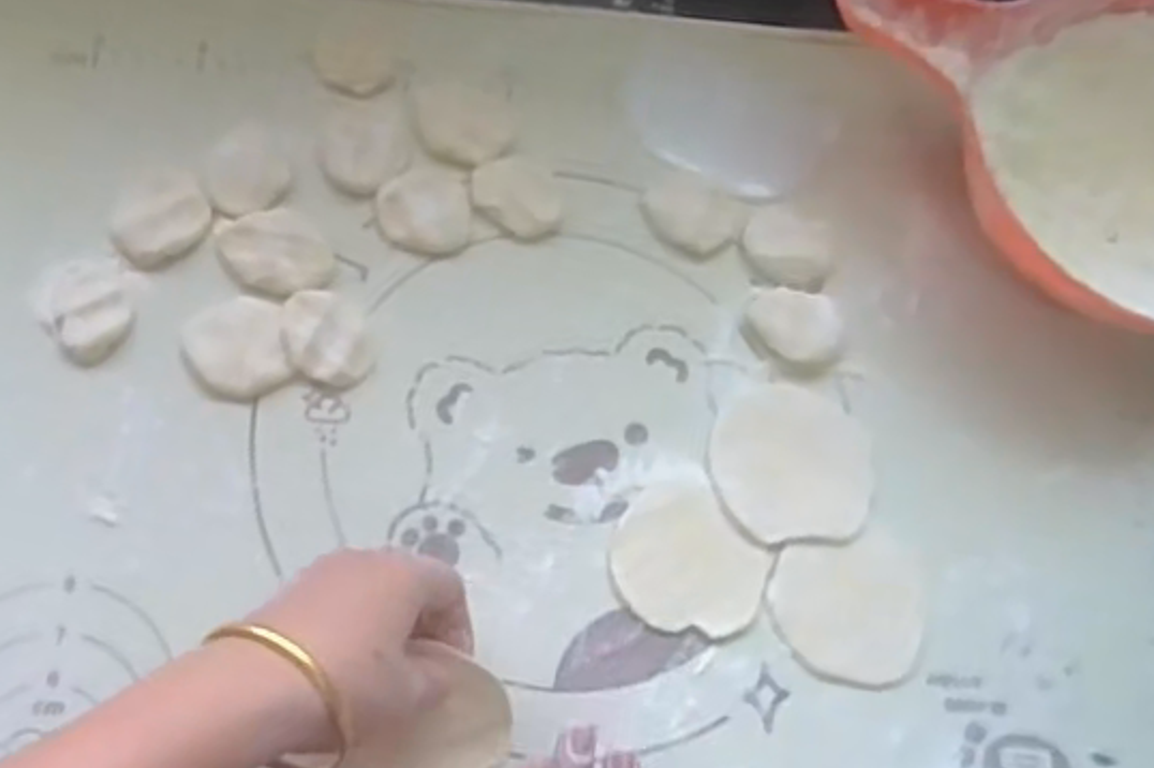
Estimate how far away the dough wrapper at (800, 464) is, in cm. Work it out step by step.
Endpoints: (707, 466), (872, 466)
Physical size ≈ 7.2 cm
Size in the image = 872 - 707 = 165 px
Focal length ≈ 1200 px
Depth = focal length · physical size / size in the image = 1200 · 7.2 / 165 = 52.4 cm
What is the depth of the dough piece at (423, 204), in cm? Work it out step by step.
Endpoints: (374, 211), (473, 211)
Physical size ≈ 4.5 cm
Size in the image = 473 - 374 = 99 px
Depth = focal length · physical size / size in the image = 1200 · 4.5 / 99 = 54.5 cm
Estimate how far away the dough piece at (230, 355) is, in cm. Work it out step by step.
Endpoints: (181, 349), (286, 349)
Physical size ≈ 4.6 cm
Size in the image = 286 - 181 = 105 px
Depth = focal length · physical size / size in the image = 1200 · 4.6 / 105 = 52.6 cm
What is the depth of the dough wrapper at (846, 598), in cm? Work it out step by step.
Endpoints: (869, 529), (869, 689)
Physical size ≈ 6.6 cm
Size in the image = 689 - 529 = 160 px
Depth = focal length · physical size / size in the image = 1200 · 6.6 / 160 = 49.5 cm
